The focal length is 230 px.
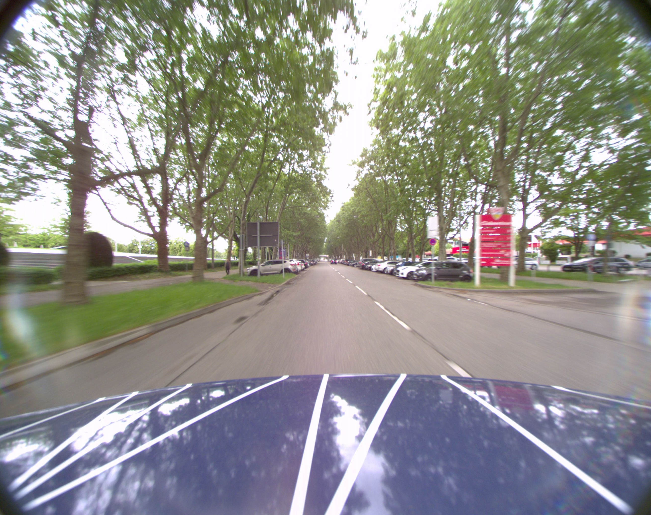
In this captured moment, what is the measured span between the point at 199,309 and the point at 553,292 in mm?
14879

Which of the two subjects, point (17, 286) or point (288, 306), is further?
point (17, 286)

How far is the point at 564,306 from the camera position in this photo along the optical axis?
8.13 meters

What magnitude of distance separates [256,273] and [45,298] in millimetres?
11894

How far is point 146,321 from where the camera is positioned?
5304 mm

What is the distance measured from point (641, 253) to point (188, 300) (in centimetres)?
5540

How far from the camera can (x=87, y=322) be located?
4.86m

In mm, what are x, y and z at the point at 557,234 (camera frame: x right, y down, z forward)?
(37724, -4156, 37401)

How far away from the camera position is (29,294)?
10.2 meters

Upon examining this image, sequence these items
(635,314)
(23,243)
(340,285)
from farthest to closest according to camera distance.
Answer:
(23,243), (340,285), (635,314)

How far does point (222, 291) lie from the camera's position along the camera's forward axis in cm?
959

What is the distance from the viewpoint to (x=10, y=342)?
4.22 metres

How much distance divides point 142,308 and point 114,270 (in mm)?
15050

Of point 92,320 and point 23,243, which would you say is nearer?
point 92,320

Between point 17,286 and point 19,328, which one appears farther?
point 17,286

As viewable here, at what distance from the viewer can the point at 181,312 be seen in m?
6.24

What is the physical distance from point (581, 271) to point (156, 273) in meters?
35.9

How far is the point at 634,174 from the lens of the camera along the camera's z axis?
45.5ft

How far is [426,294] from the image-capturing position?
35.8ft

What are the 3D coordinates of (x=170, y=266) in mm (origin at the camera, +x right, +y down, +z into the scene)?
(-15589, 671, 22776)

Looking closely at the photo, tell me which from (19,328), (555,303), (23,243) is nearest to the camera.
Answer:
(19,328)

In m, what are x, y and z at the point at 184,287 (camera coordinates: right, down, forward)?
(-7.51, 1.46, 12.08)

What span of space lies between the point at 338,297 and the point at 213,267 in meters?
25.3
